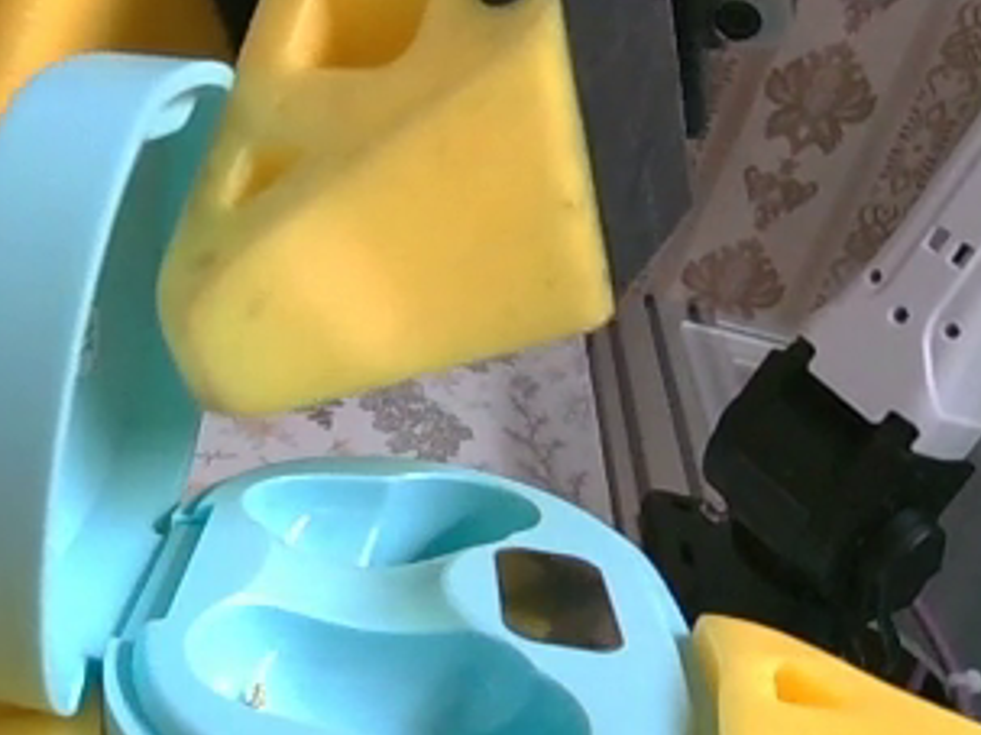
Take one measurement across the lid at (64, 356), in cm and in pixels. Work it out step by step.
True size ≈ 3.7 cm
Edge pixels: (7, 702), (115, 56)
Apparent size = √((115 − 7)² + (702 − 56)²) = 655 px
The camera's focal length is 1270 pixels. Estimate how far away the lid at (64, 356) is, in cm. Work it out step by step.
Depth = focal length × true size ÷ apparent size = 1270 × 3.7 ÷ 655 = 7.2 cm
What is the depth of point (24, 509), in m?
0.064
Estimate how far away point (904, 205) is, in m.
0.778
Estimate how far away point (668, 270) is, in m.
0.810
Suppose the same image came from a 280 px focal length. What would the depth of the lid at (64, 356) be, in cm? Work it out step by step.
Depth = focal length × true size ÷ apparent size = 280 × 3.7 ÷ 655 = 1.6 cm
